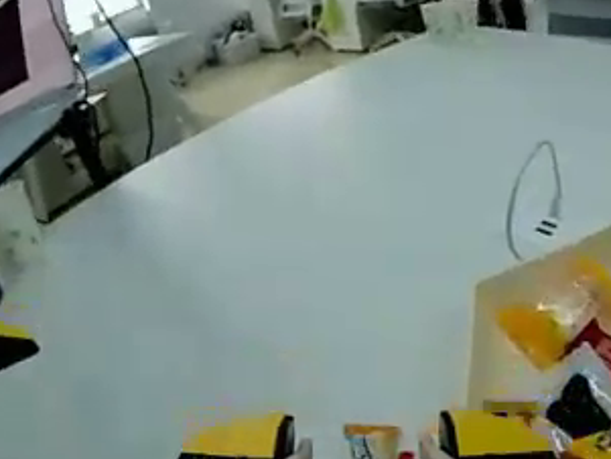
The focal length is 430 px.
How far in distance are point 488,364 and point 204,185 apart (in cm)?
36.2

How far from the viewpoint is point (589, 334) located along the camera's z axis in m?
0.188

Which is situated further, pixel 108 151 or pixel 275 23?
pixel 275 23

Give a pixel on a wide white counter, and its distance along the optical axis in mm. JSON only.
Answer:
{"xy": [321, 218], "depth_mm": 365}

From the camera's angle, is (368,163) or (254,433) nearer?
(254,433)

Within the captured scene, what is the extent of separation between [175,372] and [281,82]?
3.373 meters

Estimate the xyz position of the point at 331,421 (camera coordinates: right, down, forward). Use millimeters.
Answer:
(12, 103, 214)

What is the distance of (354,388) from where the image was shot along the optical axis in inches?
8.92

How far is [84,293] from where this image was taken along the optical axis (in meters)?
0.362

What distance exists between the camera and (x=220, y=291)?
0.321 metres

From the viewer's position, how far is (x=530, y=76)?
53.0 centimetres

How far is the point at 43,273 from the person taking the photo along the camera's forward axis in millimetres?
410

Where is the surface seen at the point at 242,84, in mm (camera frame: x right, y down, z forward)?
(-579, -1266, 3616)

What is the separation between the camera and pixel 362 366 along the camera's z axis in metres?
0.237

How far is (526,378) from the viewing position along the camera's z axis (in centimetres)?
19.0

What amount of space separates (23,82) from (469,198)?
0.723 meters

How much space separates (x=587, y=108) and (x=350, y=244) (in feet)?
1.140

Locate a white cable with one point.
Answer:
[528,195]

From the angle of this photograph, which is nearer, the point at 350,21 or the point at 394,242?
the point at 394,242
